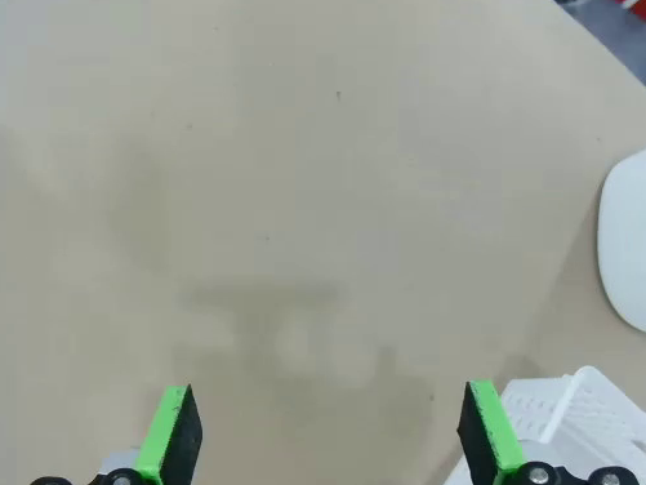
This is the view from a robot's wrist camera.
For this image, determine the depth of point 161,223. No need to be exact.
25 cm from the camera.
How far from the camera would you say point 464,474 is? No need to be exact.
23 cm or so.
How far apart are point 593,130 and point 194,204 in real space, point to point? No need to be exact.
About 28 cm.
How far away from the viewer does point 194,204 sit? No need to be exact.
The camera is 25 cm from point 194,204.
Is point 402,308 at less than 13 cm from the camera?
no
